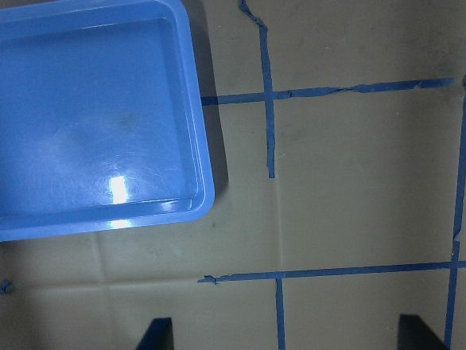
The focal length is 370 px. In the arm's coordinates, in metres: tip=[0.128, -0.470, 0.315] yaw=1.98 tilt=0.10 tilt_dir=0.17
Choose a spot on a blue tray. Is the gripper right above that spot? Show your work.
Blue tray: at (105, 150)
Where the gripper would land: (271, 184)
Error right in the picture ≈ -0.209 m
Error up in the picture ≈ 0.047 m
Picture right, in the arm's axes = (cos(yaw), sin(yaw)) = (cos(1.98), sin(1.98)) = (-0.398, 0.917)
Picture up, in the arm's axes = (-sin(yaw), cos(yaw)) = (-0.917, -0.398)
Move = error right × picture right + error up × picture up = -0.209 × (-0.398, 0.917) + 0.047 × (-0.917, -0.398) = (0.040, -0.210) m
Target = tip + move = (0.128, -0.470) + (0.040, -0.210) = (0.168, -0.680) m
Length of the move = √(0.040² + (-0.210)²) = 0.214 m
Lined up (within 0.02 m)? 0.214 ≥ 0.02, so no
